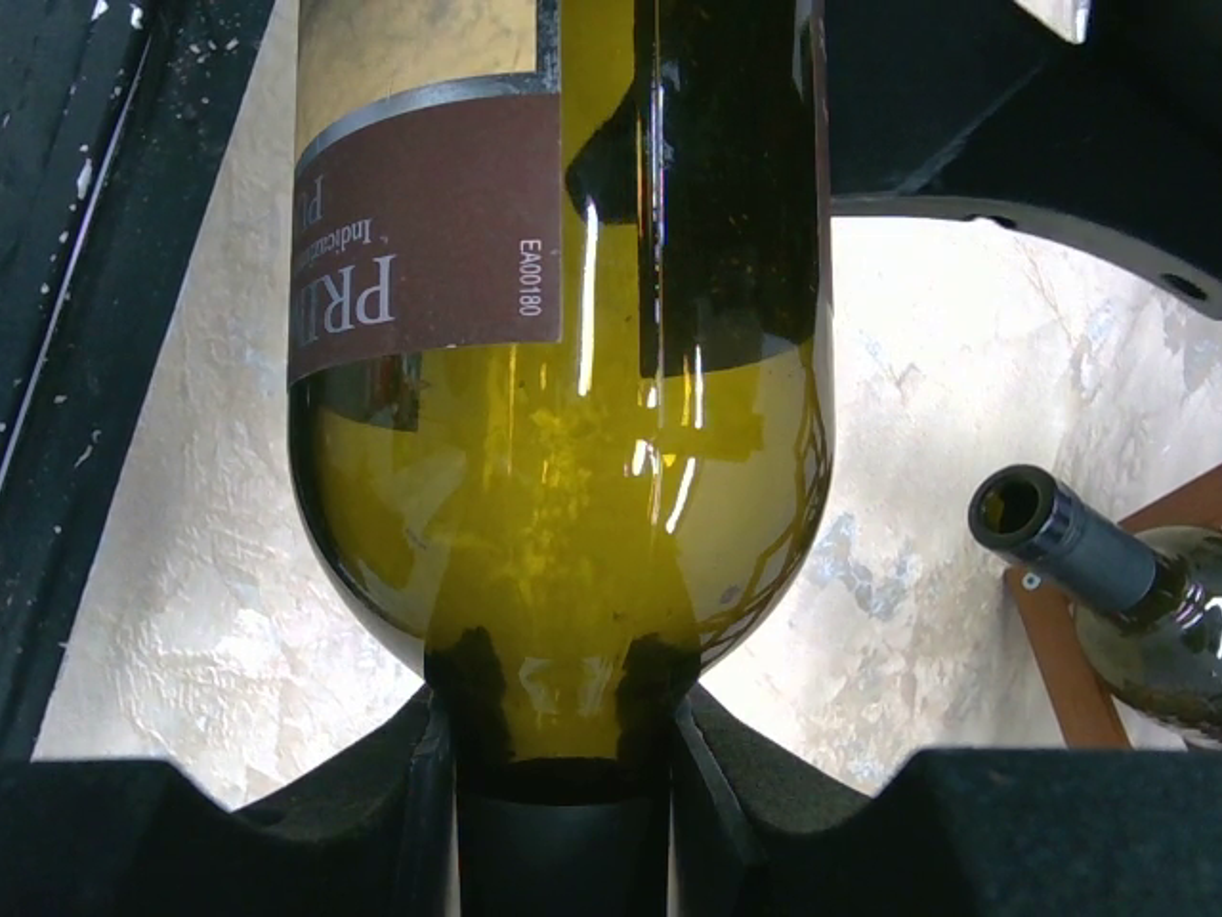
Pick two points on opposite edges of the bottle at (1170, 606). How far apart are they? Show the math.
True size ≈ 6.7 cm
Edge pixels: (1116, 695), (1217, 531)
Size in pixels = √((1217 − 1116)² + (695 − 531)²) = 193 px
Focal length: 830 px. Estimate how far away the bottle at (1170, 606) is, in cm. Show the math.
Distance = focal length × true size / size in pixels = 830 × 6.7 / 193 = 28.8 cm
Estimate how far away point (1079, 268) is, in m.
0.364
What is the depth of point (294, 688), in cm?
25.1
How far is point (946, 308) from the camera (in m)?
0.335
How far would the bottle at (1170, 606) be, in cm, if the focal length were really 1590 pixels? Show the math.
Distance = focal length × true size / size in pixels = 1590 × 6.7 / 193 = 55.2 cm
